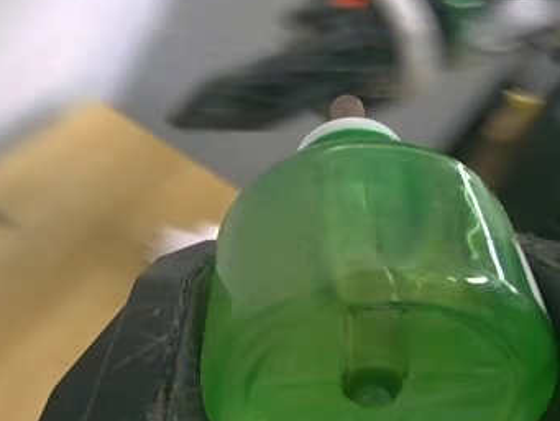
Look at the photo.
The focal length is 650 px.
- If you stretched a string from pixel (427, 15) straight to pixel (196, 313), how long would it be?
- 24.3 centimeters.
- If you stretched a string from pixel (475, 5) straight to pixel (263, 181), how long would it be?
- 24.9 centimeters.
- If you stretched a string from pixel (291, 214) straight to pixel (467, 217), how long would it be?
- 2.1 centimeters.
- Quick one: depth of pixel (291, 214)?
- 7.7 centimeters.
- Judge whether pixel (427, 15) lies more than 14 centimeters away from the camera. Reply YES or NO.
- YES.
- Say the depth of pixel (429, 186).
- 7.7 centimeters.
